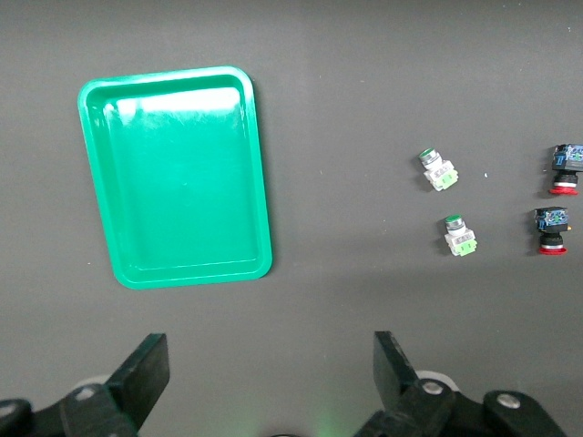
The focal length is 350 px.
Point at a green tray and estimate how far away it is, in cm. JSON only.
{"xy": [173, 137], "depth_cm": 55.8}
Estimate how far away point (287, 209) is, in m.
0.583
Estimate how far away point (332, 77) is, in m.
0.539
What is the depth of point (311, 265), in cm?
60.4
